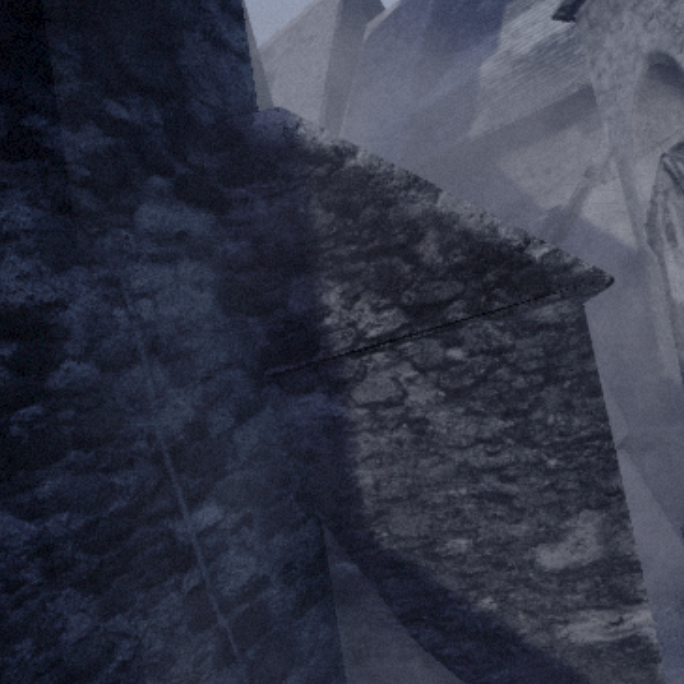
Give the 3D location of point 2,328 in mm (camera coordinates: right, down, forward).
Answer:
(-1313, -47, 2210)

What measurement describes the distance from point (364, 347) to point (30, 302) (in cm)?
160

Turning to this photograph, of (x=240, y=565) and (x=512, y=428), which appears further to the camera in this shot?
(x=512, y=428)

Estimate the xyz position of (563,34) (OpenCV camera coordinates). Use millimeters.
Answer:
(3632, -5065, 11346)

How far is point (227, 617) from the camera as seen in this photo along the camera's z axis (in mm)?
2701

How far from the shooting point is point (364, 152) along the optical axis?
10.1ft

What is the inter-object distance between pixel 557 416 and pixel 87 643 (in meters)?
2.41

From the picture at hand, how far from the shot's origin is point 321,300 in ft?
10.3

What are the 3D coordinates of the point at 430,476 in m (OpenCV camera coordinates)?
(0.46, 0.73, 3.20)

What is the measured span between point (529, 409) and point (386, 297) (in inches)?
35.8

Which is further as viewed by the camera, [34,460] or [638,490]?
[638,490]

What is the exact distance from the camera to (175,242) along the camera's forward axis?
2923 mm

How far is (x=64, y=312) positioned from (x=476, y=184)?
10.6 metres

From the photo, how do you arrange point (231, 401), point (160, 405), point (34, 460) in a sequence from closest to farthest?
point (34, 460) → point (160, 405) → point (231, 401)

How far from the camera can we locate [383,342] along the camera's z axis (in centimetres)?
313

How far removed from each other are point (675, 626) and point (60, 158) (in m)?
8.50

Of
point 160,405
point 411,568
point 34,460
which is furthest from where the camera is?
point 411,568

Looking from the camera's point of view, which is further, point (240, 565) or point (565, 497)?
point (565, 497)

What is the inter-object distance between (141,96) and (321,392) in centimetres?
170

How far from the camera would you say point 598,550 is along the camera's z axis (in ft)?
10.3

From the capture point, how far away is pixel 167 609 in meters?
2.47

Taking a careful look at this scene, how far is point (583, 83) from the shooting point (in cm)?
1005

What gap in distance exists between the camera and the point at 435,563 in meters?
3.23
